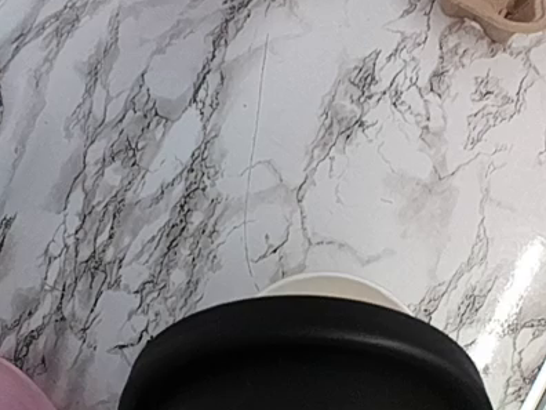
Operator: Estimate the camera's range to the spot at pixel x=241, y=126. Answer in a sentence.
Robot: From the viewpoint of this photo, the spot at pixel x=241, y=126 is 32.7 cm away.
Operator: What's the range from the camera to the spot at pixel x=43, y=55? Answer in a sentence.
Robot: Along the camera's viewing axis, the spot at pixel x=43, y=55 is 36.7 cm out.
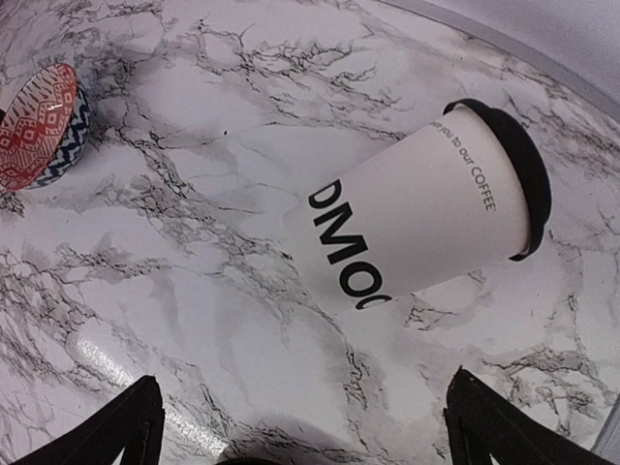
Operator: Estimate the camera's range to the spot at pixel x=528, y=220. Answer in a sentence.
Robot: From the viewpoint of this photo, the spot at pixel x=528, y=220 is 12.2 cm away.
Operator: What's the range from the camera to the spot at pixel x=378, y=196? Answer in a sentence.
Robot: Along the camera's viewing axis, the spot at pixel x=378, y=196 is 13.8 cm out.
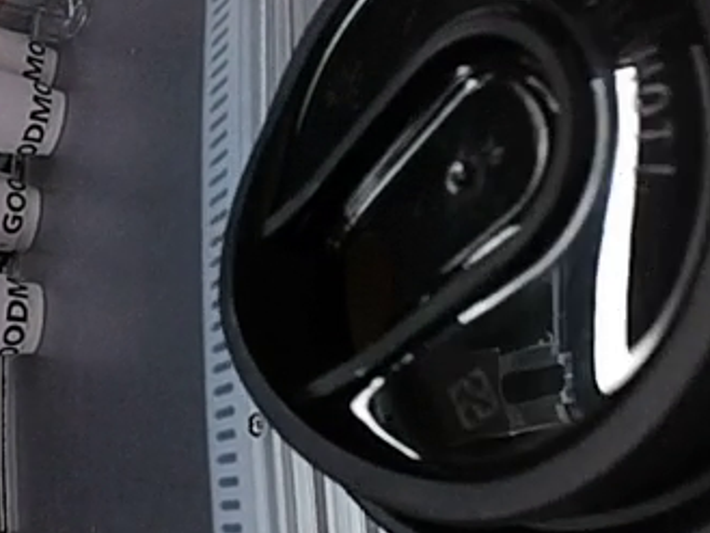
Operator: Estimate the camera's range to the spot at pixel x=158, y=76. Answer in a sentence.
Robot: From the viewpoint of this photo, the spot at pixel x=158, y=76 is 46.5 cm away.
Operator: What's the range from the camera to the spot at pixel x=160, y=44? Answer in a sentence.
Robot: Along the camera's viewing axis, the spot at pixel x=160, y=44 is 47.3 cm out.
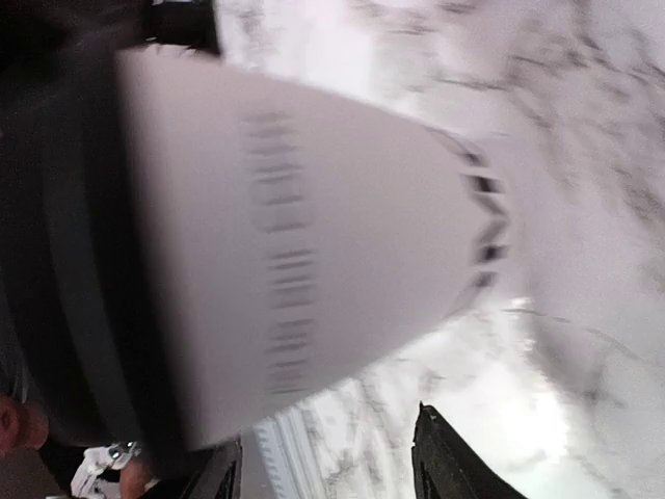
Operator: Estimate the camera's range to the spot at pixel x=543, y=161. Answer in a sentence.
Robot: From the viewpoint of this photo, the spot at pixel x=543, y=161 is 9.3 cm away.
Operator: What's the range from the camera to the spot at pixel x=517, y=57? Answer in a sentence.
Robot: Along the camera's viewing axis, the spot at pixel x=517, y=57 is 9.3 cm out.
